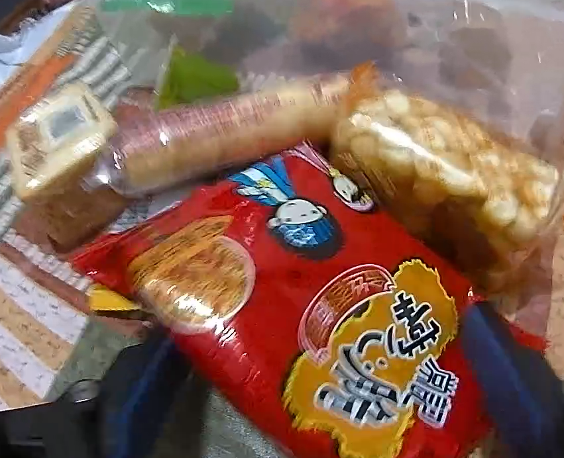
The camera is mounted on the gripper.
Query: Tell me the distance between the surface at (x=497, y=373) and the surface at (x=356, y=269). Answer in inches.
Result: 1.7 inches
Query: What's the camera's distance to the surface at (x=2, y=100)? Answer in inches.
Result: 13.8 inches
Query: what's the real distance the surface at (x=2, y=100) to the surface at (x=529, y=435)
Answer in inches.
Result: 19.2 inches
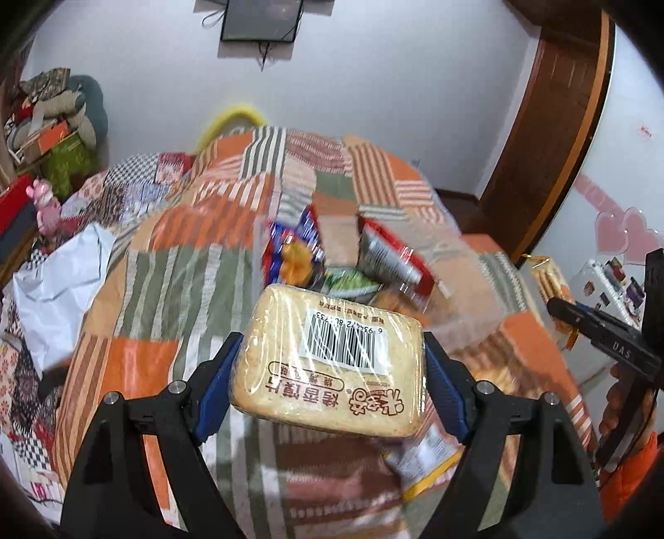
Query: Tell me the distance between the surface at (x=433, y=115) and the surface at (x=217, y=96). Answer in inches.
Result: 57.0 inches
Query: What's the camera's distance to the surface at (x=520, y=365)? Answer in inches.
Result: 10.0 inches
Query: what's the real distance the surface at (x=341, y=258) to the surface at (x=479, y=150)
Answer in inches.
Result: 86.3 inches
